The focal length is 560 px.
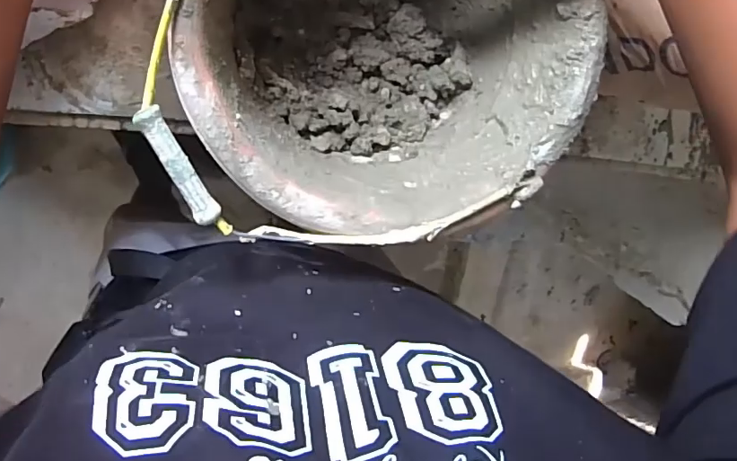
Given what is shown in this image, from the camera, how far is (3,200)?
120.4 centimetres

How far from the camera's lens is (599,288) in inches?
74.44

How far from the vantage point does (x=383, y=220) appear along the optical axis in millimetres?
348

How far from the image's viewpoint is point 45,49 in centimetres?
41.0

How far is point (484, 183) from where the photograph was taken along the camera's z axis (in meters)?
0.37

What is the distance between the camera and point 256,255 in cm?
38.2

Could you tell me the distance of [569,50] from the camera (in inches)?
14.48

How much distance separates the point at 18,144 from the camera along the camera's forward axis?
45.97 inches

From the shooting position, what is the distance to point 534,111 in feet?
1.27
